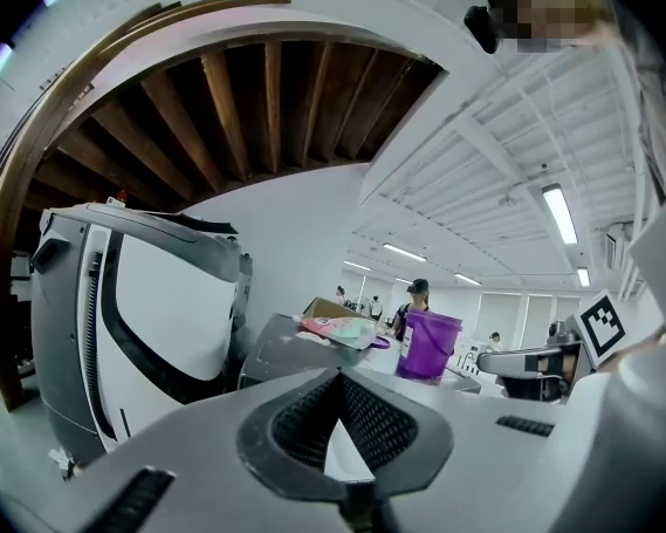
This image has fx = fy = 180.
Seen from the camera, the pink pouch near (338,328) lies at a depth of 21.4 inches.
The depth at the purple bucket near (431,343) is 15.3 inches.
In this image, the depth of the point at (256,212) is roughly 56.8 inches.
